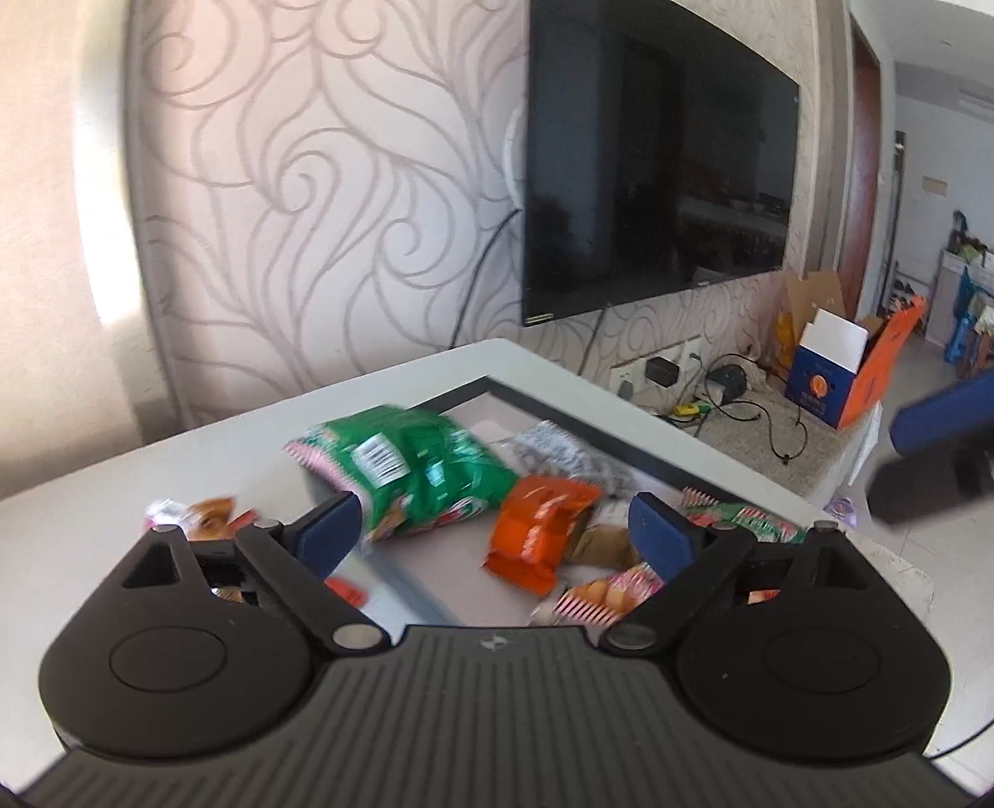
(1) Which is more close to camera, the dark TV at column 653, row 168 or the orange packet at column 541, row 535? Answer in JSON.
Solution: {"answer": "orange packet"}
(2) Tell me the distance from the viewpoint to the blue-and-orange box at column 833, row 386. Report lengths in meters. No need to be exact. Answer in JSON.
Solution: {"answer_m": 1.01}
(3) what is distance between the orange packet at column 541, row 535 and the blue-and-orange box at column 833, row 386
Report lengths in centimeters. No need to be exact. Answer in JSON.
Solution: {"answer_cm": 118}
